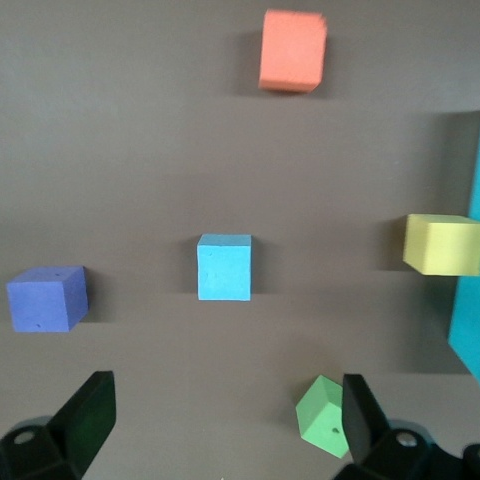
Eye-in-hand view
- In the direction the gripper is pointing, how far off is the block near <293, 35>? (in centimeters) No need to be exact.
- Approx. 23 cm.
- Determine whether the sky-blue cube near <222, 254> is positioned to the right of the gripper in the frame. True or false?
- False.
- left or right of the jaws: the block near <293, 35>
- Right.
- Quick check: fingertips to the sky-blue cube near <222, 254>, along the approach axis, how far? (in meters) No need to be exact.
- Approx. 0.26 m.
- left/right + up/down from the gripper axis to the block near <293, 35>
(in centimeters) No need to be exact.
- 5 cm to the right; 23 cm up.
